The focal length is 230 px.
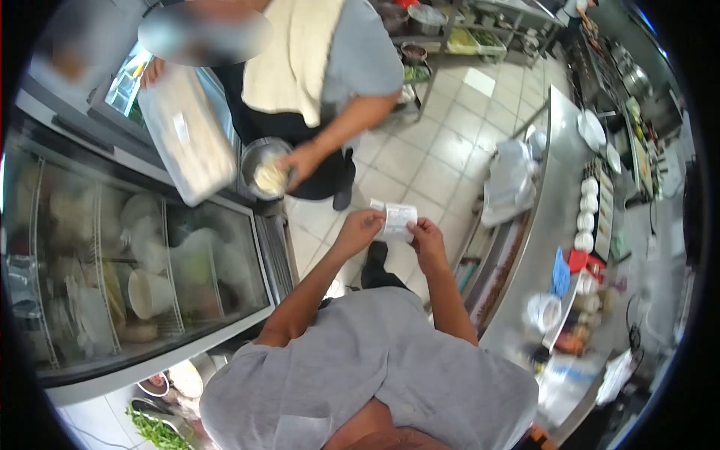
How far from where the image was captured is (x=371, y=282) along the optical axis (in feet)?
3.766

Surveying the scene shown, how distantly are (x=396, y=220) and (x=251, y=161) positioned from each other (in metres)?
0.378

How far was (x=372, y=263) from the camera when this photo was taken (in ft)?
4.120

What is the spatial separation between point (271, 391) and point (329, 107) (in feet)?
1.885

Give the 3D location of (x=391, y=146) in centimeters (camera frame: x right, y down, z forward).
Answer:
(28.9, -47.3, 156.7)

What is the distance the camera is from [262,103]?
417mm

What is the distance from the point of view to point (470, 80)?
159.9cm

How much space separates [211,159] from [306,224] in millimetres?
1130

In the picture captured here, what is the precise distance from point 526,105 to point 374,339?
2.441m

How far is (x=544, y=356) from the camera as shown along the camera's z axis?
1.483 feet

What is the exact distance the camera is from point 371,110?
489mm

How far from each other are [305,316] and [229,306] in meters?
0.691

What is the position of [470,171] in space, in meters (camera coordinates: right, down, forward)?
(0.876, -0.312, 1.501)

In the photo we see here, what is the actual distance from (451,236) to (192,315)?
154.5 cm

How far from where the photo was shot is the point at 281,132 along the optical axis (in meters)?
0.512

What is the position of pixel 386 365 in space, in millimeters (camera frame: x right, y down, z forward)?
(41, 170, 215)

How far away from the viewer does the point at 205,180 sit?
41.2 cm

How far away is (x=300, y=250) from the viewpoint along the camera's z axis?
150.2cm
